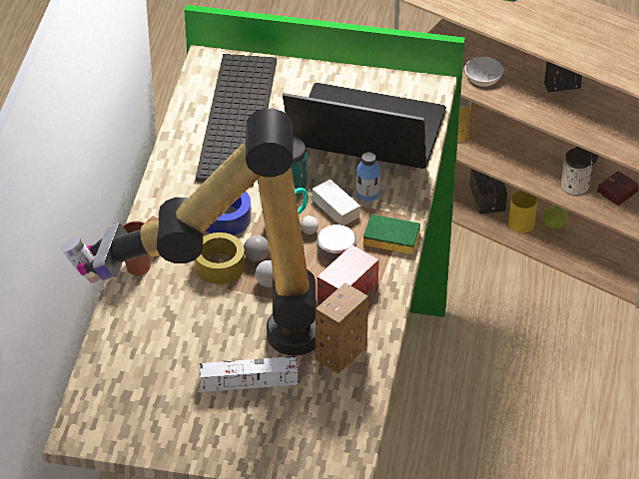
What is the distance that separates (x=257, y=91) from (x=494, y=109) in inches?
31.60

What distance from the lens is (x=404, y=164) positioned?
4.40 meters

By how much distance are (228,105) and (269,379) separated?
2.775 ft

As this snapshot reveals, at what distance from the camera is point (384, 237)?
13.786 feet

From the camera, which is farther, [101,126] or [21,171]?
[101,126]

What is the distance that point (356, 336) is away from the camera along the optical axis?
3.95 metres

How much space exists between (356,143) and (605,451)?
110.4 centimetres

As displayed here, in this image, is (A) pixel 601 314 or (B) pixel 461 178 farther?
(B) pixel 461 178

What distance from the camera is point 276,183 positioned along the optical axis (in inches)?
145.06

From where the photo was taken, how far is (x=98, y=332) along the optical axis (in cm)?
404.4

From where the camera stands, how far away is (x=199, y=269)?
13.577ft

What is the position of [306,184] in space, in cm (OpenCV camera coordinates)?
(-3.0, -12.3, 434.4)

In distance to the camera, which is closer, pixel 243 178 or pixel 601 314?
pixel 243 178

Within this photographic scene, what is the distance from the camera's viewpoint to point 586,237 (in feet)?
17.75

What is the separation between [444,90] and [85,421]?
1255 mm

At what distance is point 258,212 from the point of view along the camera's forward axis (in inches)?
169.14

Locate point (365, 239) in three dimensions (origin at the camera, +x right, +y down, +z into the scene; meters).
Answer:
(0.100, 0.001, 4.209)
